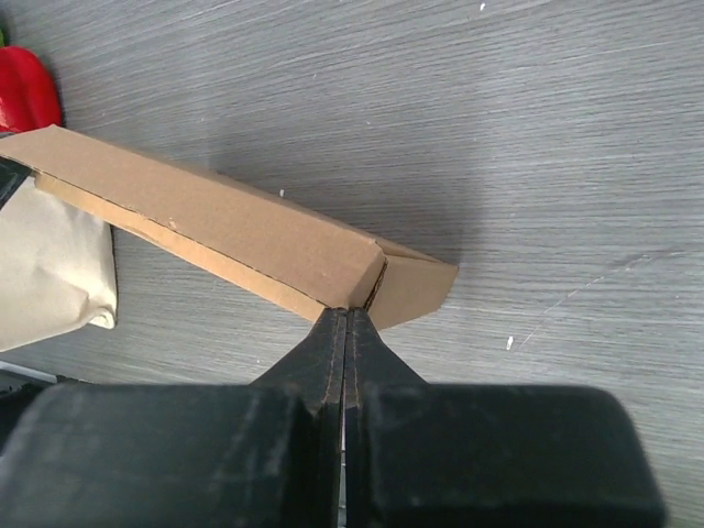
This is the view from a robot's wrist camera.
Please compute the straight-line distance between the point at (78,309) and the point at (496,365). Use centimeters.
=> About 36.5 centimeters.
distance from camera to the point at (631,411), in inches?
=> Looks like 9.1 inches.
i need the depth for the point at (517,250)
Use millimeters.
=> Estimated at 248 millimeters.
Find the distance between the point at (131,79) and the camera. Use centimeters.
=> 37.2 centimeters.
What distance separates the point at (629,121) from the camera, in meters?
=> The depth is 0.216 meters.
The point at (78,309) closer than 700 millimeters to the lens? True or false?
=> true
